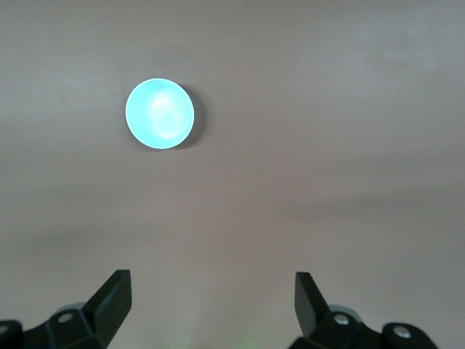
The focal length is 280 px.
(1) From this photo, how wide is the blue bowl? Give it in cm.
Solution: About 11.9 centimeters.
